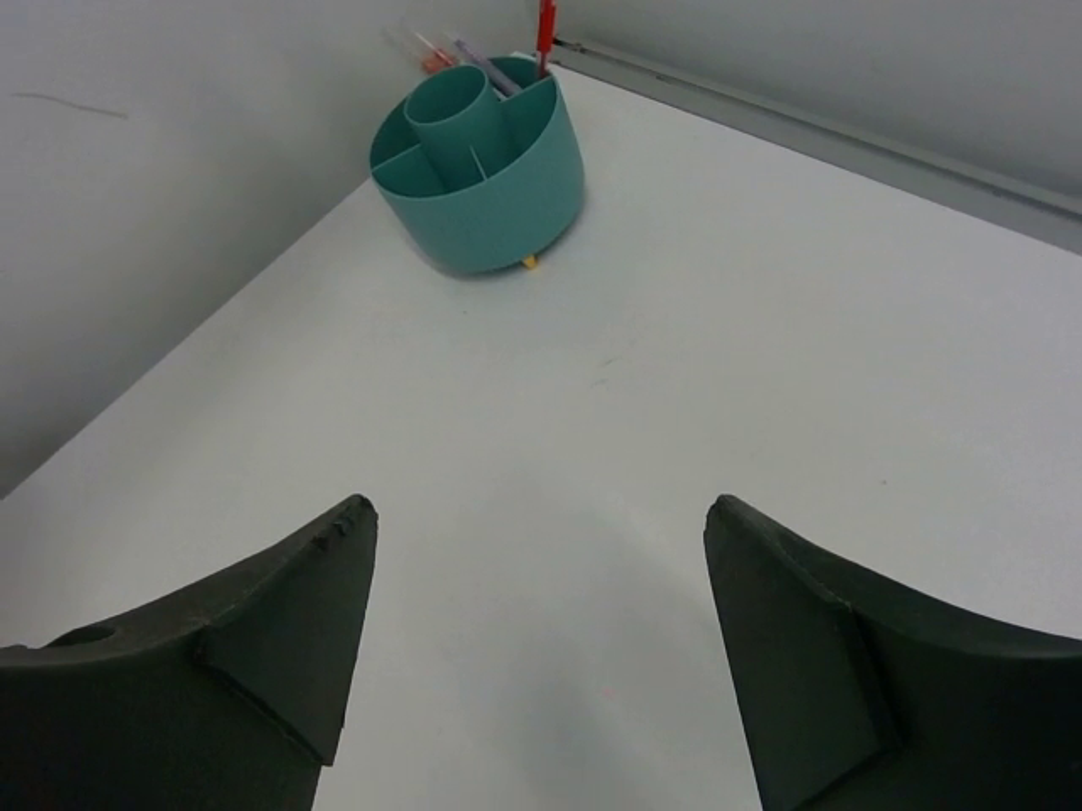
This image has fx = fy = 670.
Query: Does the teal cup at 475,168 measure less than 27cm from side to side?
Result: yes
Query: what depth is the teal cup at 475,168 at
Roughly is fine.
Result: approximately 46cm
